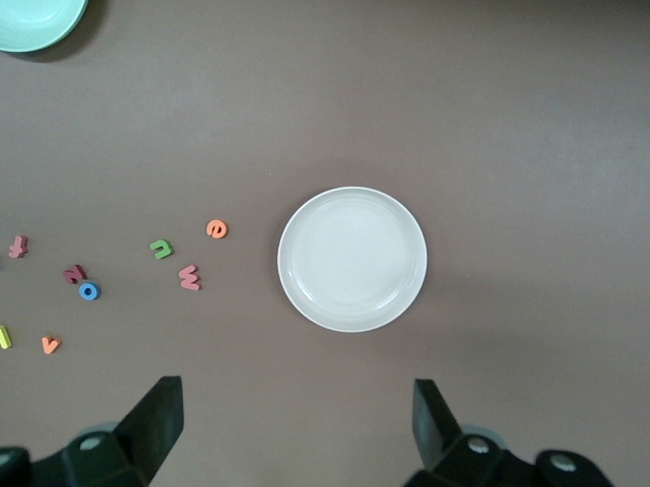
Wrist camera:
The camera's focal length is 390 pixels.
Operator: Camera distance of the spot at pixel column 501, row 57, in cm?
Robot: about 50.0 centimeters
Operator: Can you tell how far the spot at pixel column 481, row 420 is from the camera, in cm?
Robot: about 58.5 centimeters
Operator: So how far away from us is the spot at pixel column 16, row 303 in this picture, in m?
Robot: about 0.568 meters
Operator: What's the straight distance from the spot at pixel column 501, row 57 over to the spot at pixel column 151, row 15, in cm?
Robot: about 45.1 centimeters
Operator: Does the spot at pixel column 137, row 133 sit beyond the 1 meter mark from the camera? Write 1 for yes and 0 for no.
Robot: 0
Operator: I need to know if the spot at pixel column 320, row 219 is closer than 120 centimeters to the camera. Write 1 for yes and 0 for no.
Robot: 1
